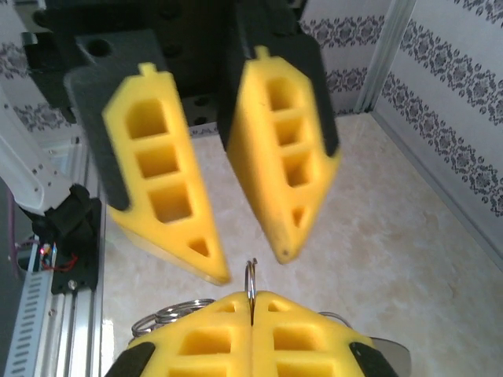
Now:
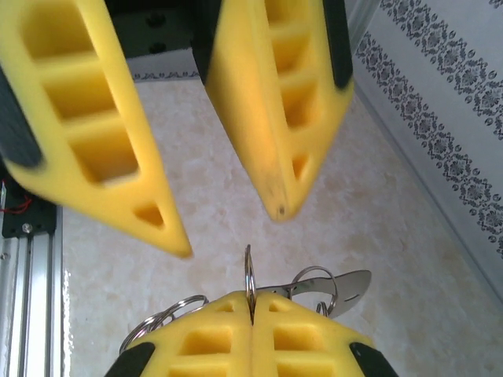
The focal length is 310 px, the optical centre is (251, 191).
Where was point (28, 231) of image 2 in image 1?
[73, 287]
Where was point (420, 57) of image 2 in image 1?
[448, 92]
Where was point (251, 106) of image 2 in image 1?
moved
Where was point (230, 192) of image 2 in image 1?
[261, 241]
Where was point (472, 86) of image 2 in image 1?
out of view
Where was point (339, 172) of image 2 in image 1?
[374, 214]
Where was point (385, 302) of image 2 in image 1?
[438, 358]
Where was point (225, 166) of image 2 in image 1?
hidden
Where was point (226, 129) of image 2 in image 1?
moved
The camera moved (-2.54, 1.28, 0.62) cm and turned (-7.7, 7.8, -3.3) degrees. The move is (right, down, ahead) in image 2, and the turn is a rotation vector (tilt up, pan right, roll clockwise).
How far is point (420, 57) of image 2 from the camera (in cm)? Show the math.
Same point in image 1: (448, 92)
Lens distortion: small
Corrected for the turn = (448, 92) rotated by (7.7, -7.8, 3.3) degrees = (407, 64)
Parallax in x = 407 - 420 = -13 px
Pixels from centre = 407 - 251 = 156 px
Depth = (focal length * move right - pixels from centre * move ahead) / parallax = (310 * (-2.54) - 156 * 0.62) / (-13) = (-787.4 - 96.72) / (-13) = -884.12 / (-13) = 68.0 cm
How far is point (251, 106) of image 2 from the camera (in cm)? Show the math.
Same point in image 1: it moved, so can't triangulate
Depth by eye ~ 8.2 cm
